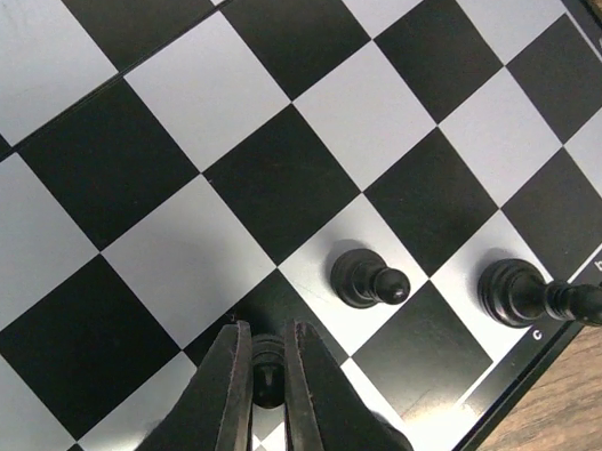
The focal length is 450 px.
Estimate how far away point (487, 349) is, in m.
0.128
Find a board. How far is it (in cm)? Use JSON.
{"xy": [163, 110], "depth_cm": 11.5}
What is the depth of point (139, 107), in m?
0.114
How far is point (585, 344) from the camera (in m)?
0.155
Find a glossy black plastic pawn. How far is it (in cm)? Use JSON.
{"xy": [361, 278], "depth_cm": 11.2}
